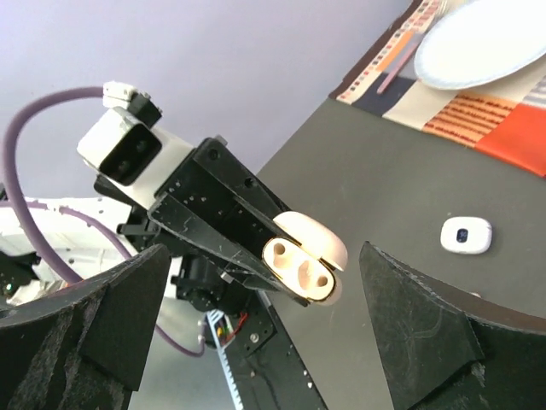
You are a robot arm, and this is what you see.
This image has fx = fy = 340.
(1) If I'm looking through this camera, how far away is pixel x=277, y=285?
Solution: The estimated depth of pixel x=277, y=285 from the camera is 8.3 inches.
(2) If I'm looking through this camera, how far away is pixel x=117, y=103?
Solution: The estimated depth of pixel x=117, y=103 from the camera is 8.7 inches.
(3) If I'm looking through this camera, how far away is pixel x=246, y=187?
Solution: The estimated depth of pixel x=246, y=187 from the camera is 9.3 inches.
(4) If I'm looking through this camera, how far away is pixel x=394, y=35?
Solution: The estimated depth of pixel x=394, y=35 from the camera is 27.4 inches.
